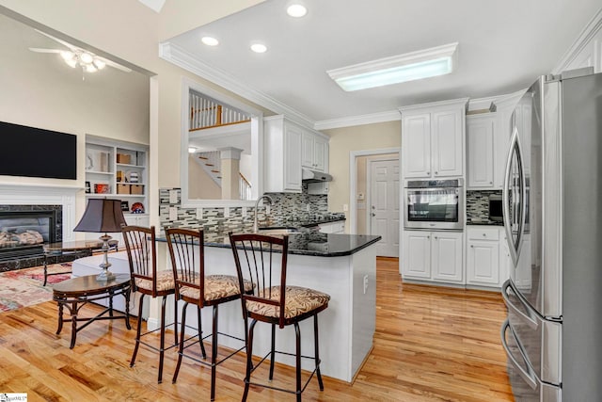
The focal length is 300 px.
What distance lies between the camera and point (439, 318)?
3.14 metres

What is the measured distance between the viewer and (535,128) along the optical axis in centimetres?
150

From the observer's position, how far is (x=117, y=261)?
3301mm

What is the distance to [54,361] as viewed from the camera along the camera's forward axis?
226cm

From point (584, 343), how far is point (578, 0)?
242 cm

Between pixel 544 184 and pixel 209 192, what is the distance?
766cm

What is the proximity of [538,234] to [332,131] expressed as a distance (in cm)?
458

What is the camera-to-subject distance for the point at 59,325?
2.71 m

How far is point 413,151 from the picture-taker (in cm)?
443

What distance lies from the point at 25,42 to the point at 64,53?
6.29 ft

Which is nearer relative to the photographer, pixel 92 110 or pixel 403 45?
pixel 403 45

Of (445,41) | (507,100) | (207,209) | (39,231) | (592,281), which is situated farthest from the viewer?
(39,231)

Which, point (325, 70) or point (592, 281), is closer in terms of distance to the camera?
point (592, 281)

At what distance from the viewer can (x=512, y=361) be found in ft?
5.89

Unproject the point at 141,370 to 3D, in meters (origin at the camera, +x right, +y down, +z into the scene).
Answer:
(-1.14, 1.21, 2.16)

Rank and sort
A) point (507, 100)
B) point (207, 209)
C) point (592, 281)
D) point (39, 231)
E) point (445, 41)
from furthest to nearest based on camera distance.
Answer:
point (39, 231)
point (507, 100)
point (207, 209)
point (445, 41)
point (592, 281)

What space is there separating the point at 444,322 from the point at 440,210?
1732 mm

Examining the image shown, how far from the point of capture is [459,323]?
119 inches

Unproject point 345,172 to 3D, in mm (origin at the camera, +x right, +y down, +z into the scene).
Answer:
(840, -530, 5676)

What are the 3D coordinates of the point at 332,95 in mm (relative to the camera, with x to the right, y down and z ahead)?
(447, -1496, 4289)

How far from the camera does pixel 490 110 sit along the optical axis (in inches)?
173

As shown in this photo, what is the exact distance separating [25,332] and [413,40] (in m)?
4.44

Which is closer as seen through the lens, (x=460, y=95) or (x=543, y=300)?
(x=543, y=300)
